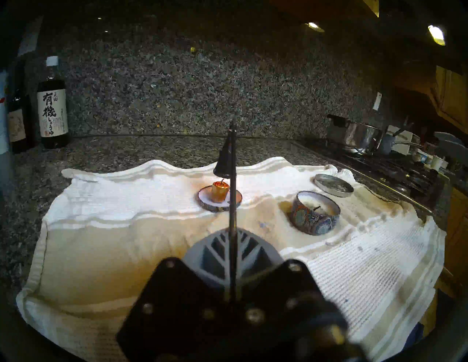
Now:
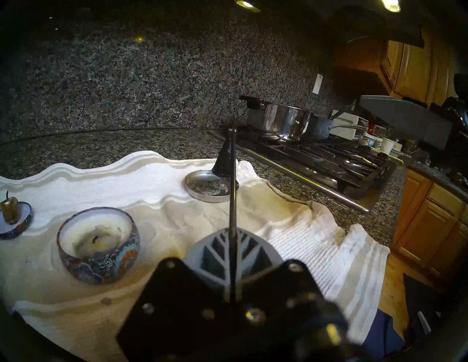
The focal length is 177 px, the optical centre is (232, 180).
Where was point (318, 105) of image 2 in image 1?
[377, 120]
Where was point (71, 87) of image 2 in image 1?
[194, 97]
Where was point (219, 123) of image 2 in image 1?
[297, 135]
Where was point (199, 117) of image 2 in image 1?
[283, 129]
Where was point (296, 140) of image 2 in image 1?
[370, 154]
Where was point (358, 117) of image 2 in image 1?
[412, 134]
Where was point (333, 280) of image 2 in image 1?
[423, 243]
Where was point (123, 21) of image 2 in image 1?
[238, 45]
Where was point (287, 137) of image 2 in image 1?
[364, 151]
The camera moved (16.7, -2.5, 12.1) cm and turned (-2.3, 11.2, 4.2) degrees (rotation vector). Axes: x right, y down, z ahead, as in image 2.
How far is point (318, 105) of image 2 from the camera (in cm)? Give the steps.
In image 1: (377, 120)
Lens distortion: too large to triangulate
Depth by eye ≈ 109.0 cm
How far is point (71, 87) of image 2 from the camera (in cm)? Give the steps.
In image 1: (194, 97)
Lens distortion: too large to triangulate
Depth by eye ≈ 34.8 cm
